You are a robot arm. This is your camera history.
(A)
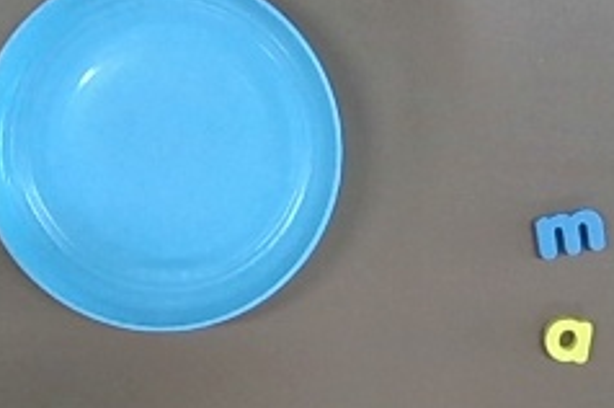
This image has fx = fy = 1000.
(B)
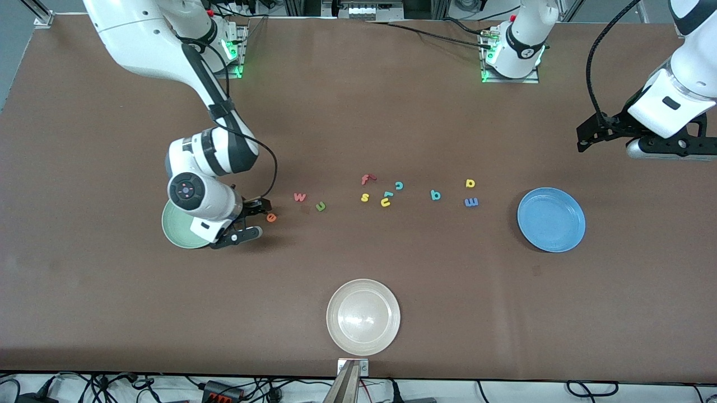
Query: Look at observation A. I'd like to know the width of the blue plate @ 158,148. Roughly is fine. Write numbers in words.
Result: One hundred ninety-nine millimetres
